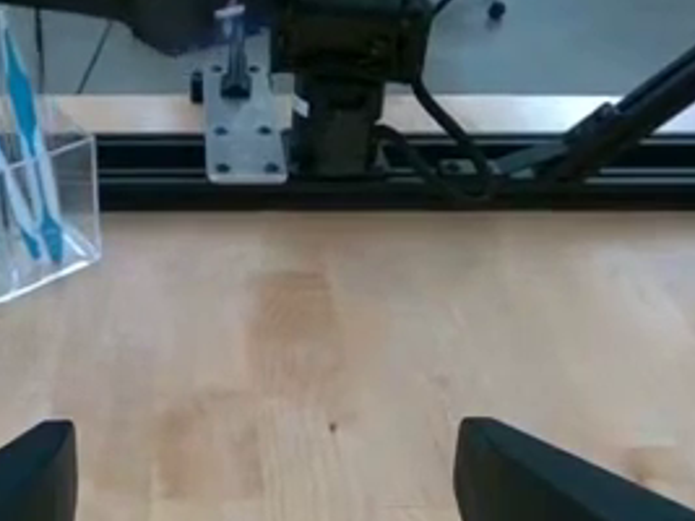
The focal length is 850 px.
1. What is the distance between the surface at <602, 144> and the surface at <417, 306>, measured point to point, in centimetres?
16.7
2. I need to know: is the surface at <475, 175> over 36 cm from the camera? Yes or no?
Yes
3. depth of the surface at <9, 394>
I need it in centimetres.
37.3
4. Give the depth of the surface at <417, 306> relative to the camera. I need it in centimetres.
46.8
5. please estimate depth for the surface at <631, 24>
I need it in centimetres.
351.0
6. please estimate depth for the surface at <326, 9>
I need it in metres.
0.471
